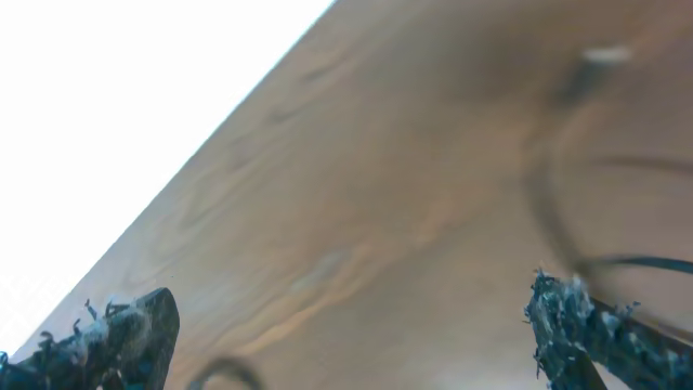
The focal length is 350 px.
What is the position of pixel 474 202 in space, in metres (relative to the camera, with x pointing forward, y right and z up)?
(0.337, 0.126, -0.008)

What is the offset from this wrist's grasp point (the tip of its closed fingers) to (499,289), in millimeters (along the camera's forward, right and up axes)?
(215, 139, -50)

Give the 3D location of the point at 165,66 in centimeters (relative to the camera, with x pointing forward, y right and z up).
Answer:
(46.2, -23.6, 16.8)

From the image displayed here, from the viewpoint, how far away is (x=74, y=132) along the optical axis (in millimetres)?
478

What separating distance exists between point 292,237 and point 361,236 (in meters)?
0.101

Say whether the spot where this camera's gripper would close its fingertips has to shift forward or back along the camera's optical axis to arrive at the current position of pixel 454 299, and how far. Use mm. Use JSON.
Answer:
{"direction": "forward", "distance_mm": 234}

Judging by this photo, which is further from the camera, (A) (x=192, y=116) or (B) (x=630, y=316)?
(A) (x=192, y=116)

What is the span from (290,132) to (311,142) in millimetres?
43

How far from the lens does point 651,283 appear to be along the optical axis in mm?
256

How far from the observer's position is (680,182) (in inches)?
10.18

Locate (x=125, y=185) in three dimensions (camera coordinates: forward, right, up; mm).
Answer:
(590, -369, 13)

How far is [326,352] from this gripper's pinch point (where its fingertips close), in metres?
0.329

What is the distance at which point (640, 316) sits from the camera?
0.255m

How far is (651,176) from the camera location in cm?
26.8

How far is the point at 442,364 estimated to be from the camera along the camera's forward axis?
1.058ft

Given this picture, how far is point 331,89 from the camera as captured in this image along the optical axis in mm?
466

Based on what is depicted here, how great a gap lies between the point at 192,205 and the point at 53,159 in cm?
19.6

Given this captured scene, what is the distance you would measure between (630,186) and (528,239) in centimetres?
8.5

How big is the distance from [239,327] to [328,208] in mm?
206

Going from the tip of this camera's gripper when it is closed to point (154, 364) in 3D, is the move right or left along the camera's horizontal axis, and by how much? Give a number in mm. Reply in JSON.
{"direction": "left", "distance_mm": 46}

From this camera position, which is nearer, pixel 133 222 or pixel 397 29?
pixel 397 29

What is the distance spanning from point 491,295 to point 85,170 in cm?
58.4

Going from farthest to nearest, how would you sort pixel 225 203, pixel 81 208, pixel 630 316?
pixel 81 208, pixel 225 203, pixel 630 316

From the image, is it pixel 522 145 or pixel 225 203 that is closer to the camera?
pixel 522 145

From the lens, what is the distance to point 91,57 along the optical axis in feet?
1.361

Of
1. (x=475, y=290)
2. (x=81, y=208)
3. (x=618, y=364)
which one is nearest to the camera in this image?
(x=618, y=364)

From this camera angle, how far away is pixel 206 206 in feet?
1.849
